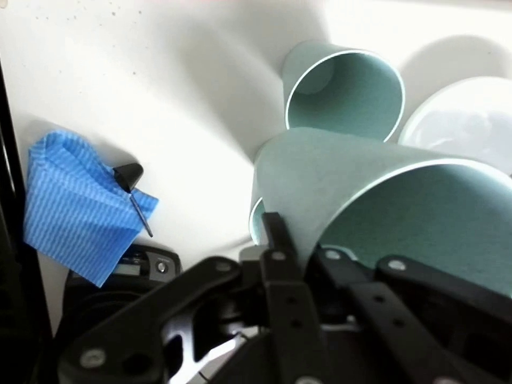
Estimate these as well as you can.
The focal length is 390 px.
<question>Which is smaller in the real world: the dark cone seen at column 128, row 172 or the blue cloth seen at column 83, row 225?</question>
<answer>the dark cone</answer>
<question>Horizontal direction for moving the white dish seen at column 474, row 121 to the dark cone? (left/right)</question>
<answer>left</answer>
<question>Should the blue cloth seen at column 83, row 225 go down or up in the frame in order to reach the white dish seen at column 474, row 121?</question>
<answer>up</answer>
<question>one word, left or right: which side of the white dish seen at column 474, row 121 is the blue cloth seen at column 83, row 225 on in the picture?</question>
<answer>left</answer>
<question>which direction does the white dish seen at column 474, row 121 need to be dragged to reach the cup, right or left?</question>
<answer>left</answer>
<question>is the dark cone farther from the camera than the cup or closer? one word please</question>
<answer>farther</answer>
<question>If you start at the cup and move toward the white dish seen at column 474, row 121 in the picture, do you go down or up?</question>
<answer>up</answer>
